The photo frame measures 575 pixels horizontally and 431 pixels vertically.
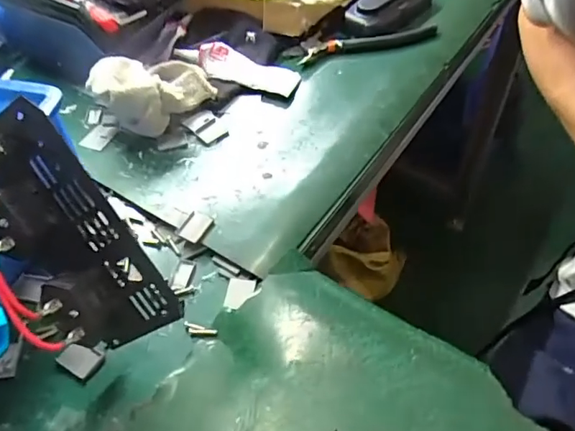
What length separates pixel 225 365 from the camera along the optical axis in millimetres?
302

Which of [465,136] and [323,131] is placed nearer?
[323,131]

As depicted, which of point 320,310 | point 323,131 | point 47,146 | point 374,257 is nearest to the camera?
point 47,146

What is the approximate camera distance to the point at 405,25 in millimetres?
509

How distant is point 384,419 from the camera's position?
0.279 metres

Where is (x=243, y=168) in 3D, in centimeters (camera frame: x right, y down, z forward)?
(-3.5, -3.7, 40.2)

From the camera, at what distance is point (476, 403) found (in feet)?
0.932

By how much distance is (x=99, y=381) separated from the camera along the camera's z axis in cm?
29.9

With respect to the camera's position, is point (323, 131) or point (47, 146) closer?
point (47, 146)

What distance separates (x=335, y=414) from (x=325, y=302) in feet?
0.229

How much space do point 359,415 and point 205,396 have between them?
8.7 centimetres

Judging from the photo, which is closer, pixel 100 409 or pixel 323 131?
pixel 100 409

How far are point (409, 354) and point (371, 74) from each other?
0.273 m

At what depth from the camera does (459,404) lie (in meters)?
0.284

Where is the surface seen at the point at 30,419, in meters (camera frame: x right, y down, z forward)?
(-0.144, 0.115, 0.288)

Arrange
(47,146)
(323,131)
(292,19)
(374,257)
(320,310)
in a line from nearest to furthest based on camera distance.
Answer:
1. (47,146)
2. (320,310)
3. (323,131)
4. (292,19)
5. (374,257)

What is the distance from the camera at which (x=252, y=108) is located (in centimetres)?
45.0

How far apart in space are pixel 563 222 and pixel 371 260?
53.8cm

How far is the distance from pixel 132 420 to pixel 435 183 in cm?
105.2

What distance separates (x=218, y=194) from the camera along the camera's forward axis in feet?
1.258

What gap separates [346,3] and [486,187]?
841 mm

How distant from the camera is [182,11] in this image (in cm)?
51.9

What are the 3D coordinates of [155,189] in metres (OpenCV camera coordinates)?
(-0.100, -0.020, 0.387)
